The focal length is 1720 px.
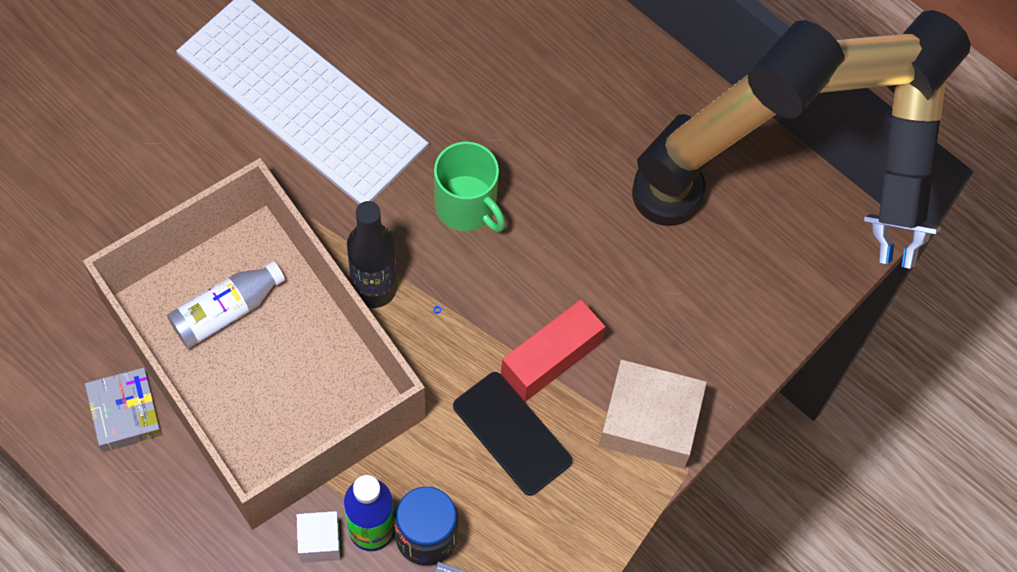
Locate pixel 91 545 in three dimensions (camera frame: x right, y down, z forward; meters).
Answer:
(-0.705, 0.439, 2.905)

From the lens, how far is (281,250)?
229.5 cm

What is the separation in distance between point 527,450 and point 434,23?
64.9cm

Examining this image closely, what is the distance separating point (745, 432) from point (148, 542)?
1246 millimetres

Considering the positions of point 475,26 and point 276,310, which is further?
point 475,26

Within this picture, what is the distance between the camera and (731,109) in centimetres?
201.2

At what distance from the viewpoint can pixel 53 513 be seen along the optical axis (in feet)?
9.594

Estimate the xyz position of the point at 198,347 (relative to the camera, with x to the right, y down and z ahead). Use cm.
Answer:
(-40.4, 8.0, 223.6)

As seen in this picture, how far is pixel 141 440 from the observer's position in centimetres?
218.0

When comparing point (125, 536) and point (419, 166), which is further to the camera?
point (419, 166)

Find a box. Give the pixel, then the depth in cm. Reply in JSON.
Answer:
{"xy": [123, 410], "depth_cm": 217.1}

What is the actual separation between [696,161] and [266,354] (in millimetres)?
608

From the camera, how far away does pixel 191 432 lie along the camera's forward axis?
6.991 ft

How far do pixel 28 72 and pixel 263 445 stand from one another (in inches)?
25.44

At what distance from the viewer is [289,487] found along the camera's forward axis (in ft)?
6.881

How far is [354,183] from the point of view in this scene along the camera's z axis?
2323 mm

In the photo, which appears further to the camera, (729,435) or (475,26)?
(475,26)

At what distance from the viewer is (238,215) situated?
7.527 feet
